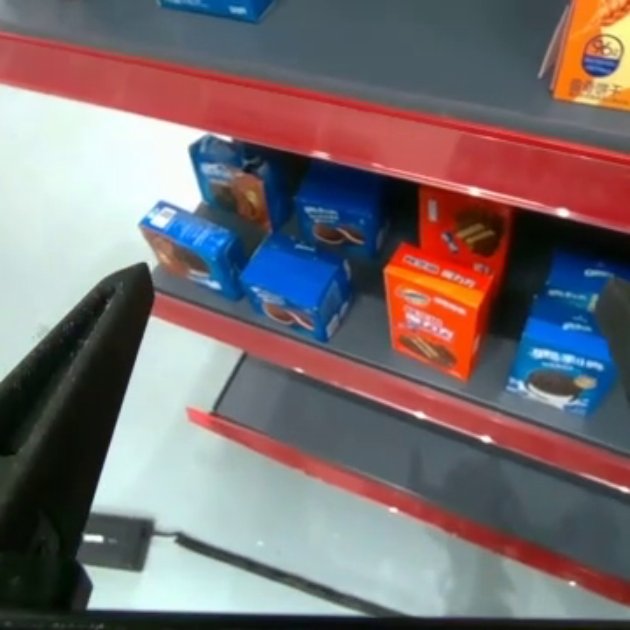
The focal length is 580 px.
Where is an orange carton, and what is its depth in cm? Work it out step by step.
Location: (440, 291)
Edge pixels: (386, 293), (483, 330)
Size in pixels = √((483 − 386)² + (330 − 293)²) = 104 px
Actual size ≈ 10.6 cm
Depth = focal length × actual size / size in pixels = 580 × 10.6 / 104 = 59.1 cm
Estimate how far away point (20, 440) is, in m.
0.085
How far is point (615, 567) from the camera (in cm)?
95.3
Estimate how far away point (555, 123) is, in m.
0.308
